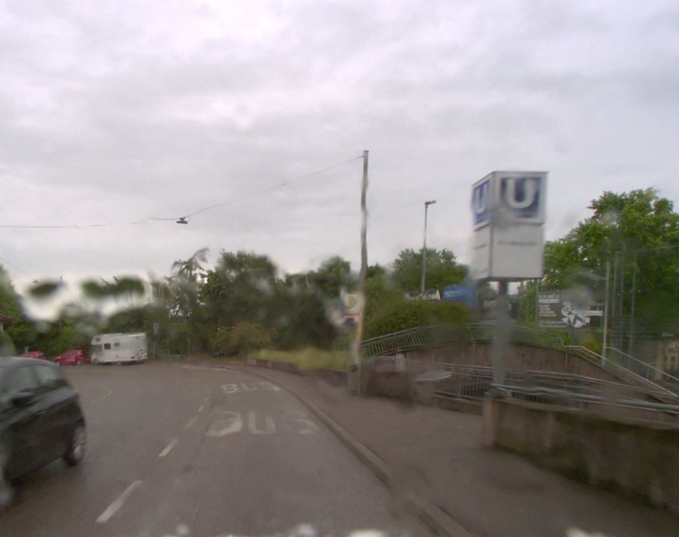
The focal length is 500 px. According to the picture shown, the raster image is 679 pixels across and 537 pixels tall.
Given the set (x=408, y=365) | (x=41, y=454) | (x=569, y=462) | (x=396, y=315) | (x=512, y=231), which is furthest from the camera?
(x=396, y=315)

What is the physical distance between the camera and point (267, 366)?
109ft

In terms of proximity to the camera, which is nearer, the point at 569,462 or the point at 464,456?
the point at 569,462

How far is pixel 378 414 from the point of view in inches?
450

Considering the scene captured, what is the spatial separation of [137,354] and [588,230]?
4689 centimetres

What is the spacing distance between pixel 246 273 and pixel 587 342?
28429 mm

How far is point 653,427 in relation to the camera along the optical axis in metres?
4.83

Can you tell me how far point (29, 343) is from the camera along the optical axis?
5180 centimetres

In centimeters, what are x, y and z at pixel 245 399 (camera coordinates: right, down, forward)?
(-310, 422, 1585)

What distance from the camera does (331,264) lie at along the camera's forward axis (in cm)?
5205

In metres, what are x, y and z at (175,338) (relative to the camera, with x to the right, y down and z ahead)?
(-16.26, 6.61, 47.50)

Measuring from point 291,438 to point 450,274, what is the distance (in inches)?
2356

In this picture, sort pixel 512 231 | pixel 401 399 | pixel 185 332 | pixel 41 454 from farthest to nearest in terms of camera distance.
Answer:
pixel 185 332, pixel 401 399, pixel 512 231, pixel 41 454

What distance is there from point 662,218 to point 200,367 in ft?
145

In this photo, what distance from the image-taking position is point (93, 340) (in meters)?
45.3

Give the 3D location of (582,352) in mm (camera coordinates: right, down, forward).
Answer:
(11782, 4316, 27396)

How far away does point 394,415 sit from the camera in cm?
1129

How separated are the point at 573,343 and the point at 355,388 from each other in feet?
49.2

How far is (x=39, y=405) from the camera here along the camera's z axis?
527 cm

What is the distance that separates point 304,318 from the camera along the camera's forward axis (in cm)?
4983

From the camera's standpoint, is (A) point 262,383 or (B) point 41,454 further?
(A) point 262,383

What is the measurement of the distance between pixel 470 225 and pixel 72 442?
6722 millimetres
